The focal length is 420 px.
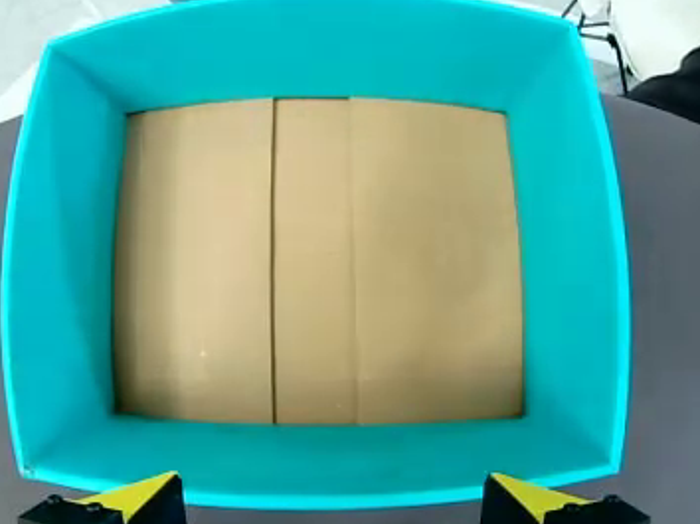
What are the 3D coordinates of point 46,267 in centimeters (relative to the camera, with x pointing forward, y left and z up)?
(23.2, 20.6, 0.4)

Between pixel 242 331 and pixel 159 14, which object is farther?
pixel 242 331

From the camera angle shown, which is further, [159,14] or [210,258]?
[210,258]

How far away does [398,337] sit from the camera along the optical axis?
32.8 cm

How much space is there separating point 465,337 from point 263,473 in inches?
7.72

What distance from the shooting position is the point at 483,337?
332mm

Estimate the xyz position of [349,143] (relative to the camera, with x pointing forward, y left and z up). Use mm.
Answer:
(349, 0, 102)

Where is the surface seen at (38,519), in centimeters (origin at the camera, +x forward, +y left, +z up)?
(5.2, 6.0, -4.7)

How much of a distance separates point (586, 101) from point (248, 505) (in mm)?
310

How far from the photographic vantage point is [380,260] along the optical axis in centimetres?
33.7

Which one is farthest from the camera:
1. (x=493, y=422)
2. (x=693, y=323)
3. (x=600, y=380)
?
(x=693, y=323)

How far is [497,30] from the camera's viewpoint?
9.79 inches

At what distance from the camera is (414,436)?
283 mm

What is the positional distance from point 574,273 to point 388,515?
250mm

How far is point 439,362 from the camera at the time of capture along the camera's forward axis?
0.327 metres

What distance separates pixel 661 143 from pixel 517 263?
0.271m

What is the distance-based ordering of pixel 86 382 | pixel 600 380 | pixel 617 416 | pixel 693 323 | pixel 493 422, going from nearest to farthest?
1. pixel 617 416
2. pixel 600 380
3. pixel 86 382
4. pixel 493 422
5. pixel 693 323

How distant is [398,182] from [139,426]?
0.291 m

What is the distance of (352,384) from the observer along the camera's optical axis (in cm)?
32.2

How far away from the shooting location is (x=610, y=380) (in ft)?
0.678

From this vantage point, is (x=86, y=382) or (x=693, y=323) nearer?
(x=86, y=382)

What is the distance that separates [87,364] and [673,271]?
570 mm

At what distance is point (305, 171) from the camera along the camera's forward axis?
0.345m
